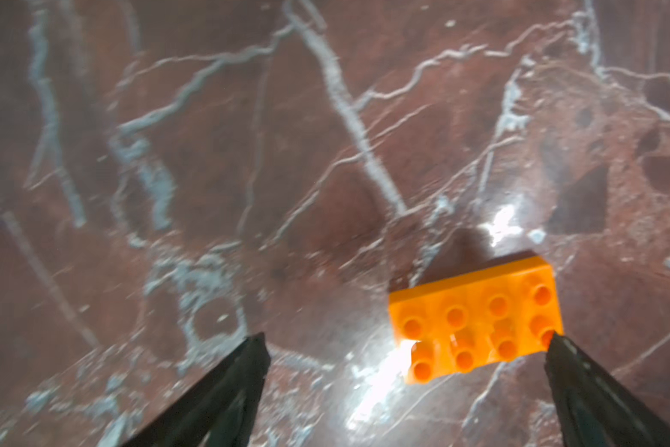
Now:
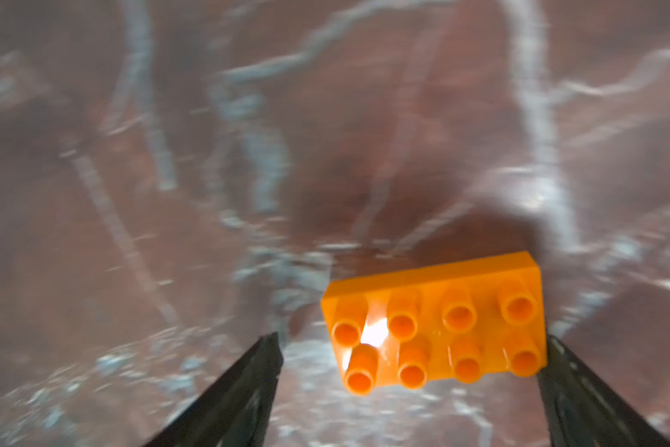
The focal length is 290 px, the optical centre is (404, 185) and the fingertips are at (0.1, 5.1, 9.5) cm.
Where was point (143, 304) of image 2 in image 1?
[66, 333]
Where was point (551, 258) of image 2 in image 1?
[391, 223]
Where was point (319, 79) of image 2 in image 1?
[190, 120]
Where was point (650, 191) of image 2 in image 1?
[446, 158]
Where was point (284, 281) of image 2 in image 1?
[186, 285]
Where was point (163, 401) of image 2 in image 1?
[91, 429]
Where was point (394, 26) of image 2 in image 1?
[237, 75]
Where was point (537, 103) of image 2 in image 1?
[348, 110]
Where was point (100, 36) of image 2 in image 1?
[20, 116]
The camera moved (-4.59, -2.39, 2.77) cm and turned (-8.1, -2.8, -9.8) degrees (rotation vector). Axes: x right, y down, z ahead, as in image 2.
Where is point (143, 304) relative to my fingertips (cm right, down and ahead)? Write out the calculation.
In image 1: (66, 333)
Lens distortion: small
Without the rotation = (66, 333) rotated by (8.1, 2.8, 9.8) degrees = (97, 227)
Parallax in y = 227 - 304 = -77 px
Pixels from centre = 227 - 185 = 42 px
Depth = (focal length * move down - pixels from centre * move ahead) / parallax = (290 * (-2.39) - 42 * 2.77) / (-77) = (-693.1 - 116.34) / (-77) = -809.44 / (-77) = 10.5 cm
Right of the camera: about -9.5 cm
Down from the camera: about 4.0 cm
From the fingertips = (right, down, depth) - fingertips = (-9.5, 4.0, 10.5) - (0.1, 5.1, 9.5) = (-9.6, -1.1, 1.0) cm
Between the fingers? no
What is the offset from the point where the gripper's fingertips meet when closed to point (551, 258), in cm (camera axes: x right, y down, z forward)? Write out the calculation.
In image 1: (391, 223)
Lens distortion: small
Without the rotation = (391, 223) rotated by (8.1, 2.8, 9.8) degrees = (402, 180)
Parallax in x = 402 - 551 = -149 px
Pixels from centre = 402 - 404 = -2 px
Depth = (focal length * move right - pixels from centre * move ahead) / parallax = (290 * (-4.59) - (-2) * 2.77) / (-149) = (-1331.1 - (-5.54)) / (-149) = -1325.56 / (-149) = 8.9 cm
Right of the camera = (x - centre x) * depth / focal length = (551 - 404) * 8.9 / 290 = 4.5 cm
Down from the camera = (y - centre y) * depth / focal length = (258 - 185) * 8.9 / 290 = 2.2 cm
From the fingertips = (right, down, depth) - fingertips = (4.5, 2.2, 8.9) - (0.1, 5.1, 9.5) = (4.4, -2.9, -0.6) cm
Between the fingers? no
